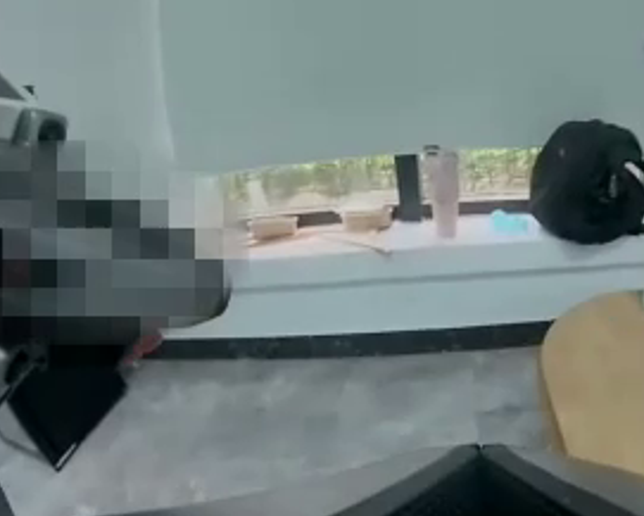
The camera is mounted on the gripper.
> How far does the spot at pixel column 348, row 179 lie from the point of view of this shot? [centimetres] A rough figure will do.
The spot at pixel column 348, row 179 sits about 134 centimetres away.
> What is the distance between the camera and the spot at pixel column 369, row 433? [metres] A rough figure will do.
Around 0.89 metres.
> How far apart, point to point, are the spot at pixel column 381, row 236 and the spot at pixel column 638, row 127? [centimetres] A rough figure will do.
Somewhere around 96 centimetres.
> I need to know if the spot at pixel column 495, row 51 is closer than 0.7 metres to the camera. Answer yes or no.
No
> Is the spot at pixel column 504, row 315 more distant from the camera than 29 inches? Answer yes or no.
Yes
